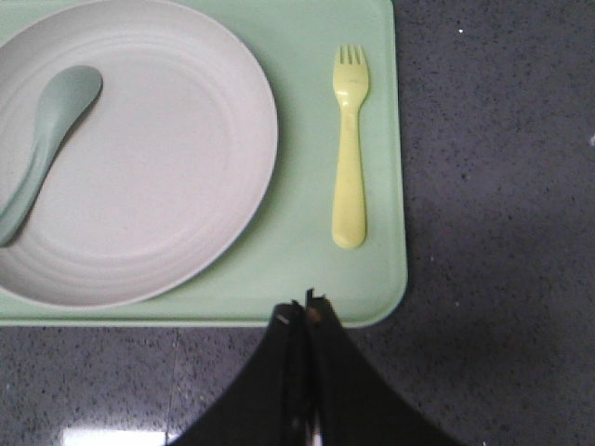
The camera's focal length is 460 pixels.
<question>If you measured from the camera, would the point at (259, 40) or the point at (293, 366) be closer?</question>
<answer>The point at (293, 366)</answer>
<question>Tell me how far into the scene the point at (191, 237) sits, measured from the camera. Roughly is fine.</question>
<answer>0.31 metres</answer>
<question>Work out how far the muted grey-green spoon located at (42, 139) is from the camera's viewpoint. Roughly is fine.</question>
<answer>0.32 metres</answer>
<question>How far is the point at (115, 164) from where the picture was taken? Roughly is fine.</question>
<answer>0.33 metres</answer>
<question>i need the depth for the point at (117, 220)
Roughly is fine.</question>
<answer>0.31 metres</answer>
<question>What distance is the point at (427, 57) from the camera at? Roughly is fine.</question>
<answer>0.35 metres</answer>
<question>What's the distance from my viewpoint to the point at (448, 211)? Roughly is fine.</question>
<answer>0.31 metres</answer>
